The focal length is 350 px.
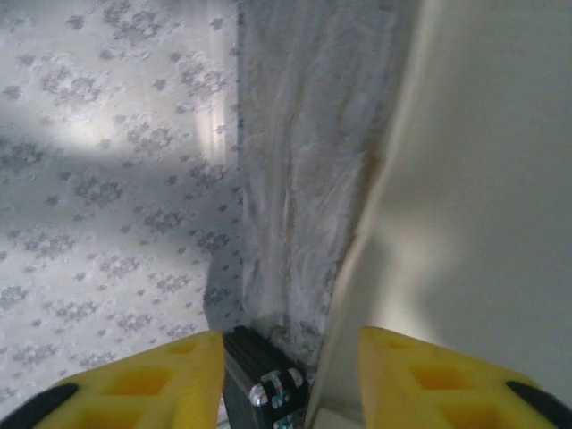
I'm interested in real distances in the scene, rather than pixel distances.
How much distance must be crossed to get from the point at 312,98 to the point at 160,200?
0.262 metres

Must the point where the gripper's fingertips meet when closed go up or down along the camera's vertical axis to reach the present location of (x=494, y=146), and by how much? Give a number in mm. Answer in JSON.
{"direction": "up", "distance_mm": 65}

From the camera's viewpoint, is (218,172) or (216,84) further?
(218,172)

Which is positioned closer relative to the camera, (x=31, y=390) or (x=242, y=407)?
(x=242, y=407)

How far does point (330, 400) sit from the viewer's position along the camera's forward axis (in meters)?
0.360

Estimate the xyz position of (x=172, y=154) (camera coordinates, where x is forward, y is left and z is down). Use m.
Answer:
(0.415, 0.137, -0.072)

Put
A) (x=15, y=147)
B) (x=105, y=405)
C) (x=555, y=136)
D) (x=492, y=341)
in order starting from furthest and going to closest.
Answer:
(x=15, y=147) → (x=492, y=341) → (x=555, y=136) → (x=105, y=405)

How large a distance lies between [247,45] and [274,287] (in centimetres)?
26.8

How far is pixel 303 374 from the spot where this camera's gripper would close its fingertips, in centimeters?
34.4

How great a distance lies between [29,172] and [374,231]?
1.141 ft

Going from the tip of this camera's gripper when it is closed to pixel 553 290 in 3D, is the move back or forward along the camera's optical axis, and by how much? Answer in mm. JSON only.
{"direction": "forward", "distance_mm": 48}

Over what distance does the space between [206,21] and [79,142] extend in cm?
18.2

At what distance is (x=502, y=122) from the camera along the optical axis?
0.474ft

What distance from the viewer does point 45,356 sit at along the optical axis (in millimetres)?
486

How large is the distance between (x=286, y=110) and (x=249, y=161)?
0.115m

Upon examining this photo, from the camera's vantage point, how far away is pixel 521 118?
13.8 centimetres

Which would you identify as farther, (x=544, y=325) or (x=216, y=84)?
(x=216, y=84)

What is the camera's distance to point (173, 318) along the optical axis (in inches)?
22.33

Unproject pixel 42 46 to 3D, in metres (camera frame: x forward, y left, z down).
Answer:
(0.305, 0.216, -0.149)

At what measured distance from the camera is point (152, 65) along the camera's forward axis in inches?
13.92

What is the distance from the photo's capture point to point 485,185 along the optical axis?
0.157 metres

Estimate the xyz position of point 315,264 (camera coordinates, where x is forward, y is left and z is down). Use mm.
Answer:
(321, -26, 46)

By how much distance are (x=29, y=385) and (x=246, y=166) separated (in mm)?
453

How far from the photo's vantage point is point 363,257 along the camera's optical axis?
252mm

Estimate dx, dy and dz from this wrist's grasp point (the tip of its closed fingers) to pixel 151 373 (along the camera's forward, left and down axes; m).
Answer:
(-0.022, 0.029, -0.003)

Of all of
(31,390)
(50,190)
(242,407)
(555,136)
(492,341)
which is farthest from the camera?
(31,390)

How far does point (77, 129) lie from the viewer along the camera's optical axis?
35.3 centimetres
